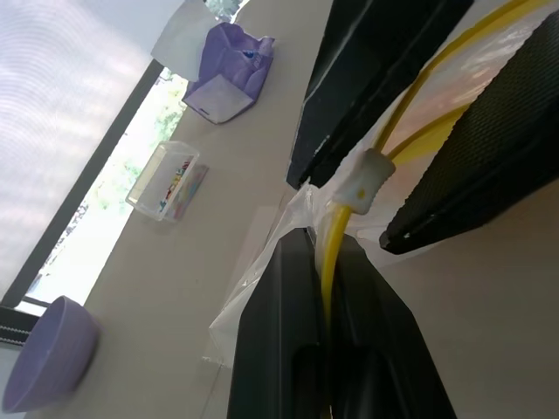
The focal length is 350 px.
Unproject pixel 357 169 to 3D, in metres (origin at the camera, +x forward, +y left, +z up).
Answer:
(0.074, -0.017, 0.009)

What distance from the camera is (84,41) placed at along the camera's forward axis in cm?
72.2

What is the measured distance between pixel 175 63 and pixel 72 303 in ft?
1.06

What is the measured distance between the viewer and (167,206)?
42.8 cm

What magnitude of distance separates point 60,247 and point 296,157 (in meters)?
0.85

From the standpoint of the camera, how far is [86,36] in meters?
0.72

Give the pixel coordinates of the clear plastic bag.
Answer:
(256, 277)

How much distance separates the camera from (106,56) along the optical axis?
2.467 feet

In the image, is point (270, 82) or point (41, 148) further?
point (41, 148)

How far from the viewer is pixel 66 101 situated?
723mm

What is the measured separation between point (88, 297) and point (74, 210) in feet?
0.89

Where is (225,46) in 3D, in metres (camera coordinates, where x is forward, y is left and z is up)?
(0.425, 0.065, 0.205)

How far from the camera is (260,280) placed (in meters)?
0.07

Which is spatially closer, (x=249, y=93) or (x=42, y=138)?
(x=249, y=93)

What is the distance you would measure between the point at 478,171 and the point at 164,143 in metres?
0.48

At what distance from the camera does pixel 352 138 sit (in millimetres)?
65

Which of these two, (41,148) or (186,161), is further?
(41,148)

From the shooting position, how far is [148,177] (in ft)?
1.60
